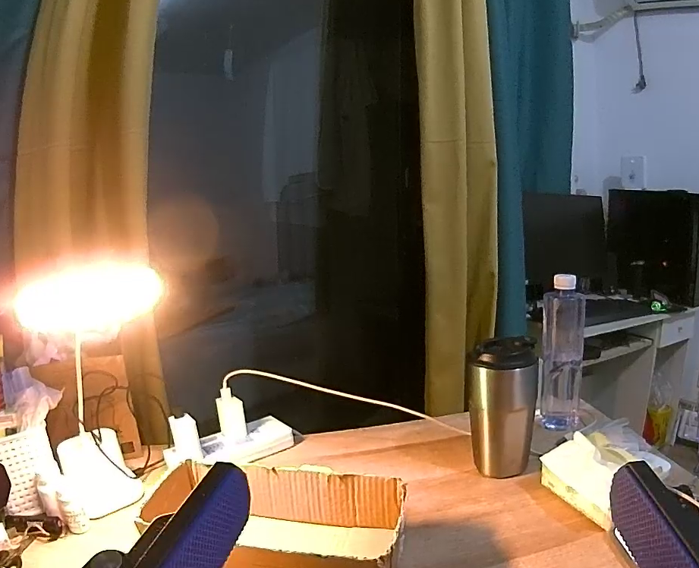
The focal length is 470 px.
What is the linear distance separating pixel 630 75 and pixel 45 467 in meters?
2.475

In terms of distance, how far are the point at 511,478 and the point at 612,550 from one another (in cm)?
17.9

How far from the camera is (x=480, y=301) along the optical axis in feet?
3.803

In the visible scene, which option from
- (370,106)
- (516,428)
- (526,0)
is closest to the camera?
(516,428)

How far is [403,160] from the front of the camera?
1.242 metres

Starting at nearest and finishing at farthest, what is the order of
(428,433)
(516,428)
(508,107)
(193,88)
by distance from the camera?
(516,428), (428,433), (193,88), (508,107)

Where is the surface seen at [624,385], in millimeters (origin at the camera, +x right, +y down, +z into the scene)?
(999, 361, 1470)

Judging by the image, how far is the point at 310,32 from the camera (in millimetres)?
1166

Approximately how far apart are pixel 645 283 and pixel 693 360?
514 millimetres

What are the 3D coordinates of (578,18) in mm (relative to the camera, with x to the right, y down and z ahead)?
(1065, -1371, 1862)

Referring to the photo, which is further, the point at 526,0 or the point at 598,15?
the point at 598,15

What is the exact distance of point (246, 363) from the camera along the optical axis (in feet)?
3.435

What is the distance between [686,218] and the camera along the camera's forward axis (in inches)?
56.04

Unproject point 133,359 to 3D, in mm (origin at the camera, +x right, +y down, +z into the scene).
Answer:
(-358, 113, 704)

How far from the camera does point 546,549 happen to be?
38.0 centimetres

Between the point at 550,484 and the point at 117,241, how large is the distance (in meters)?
0.727

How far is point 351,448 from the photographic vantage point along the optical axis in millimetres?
647

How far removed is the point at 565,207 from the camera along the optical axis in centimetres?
159.4

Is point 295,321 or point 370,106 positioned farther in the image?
point 370,106

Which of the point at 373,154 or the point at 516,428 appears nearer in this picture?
the point at 516,428

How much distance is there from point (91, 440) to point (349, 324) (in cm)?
76.4

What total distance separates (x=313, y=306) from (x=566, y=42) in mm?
1367

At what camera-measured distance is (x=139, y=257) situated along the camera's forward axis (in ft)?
2.284
